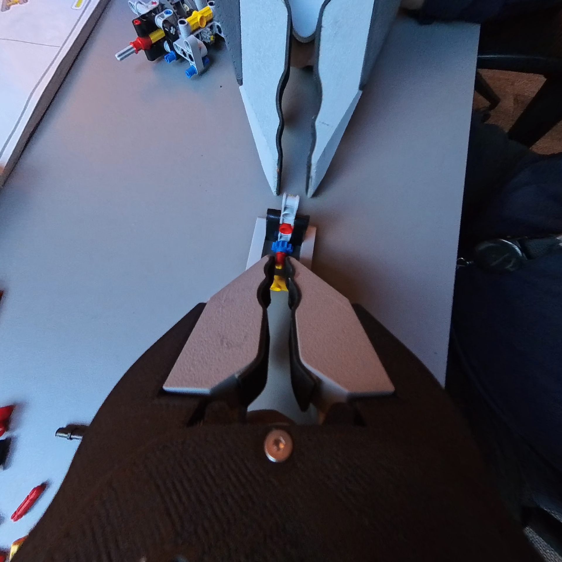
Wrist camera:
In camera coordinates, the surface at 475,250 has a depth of 21.1 centimetres.
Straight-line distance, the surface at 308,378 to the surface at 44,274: 19.1 centimetres.
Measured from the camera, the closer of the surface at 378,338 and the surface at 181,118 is the surface at 378,338.
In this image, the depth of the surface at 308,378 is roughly 6.9 centimetres.
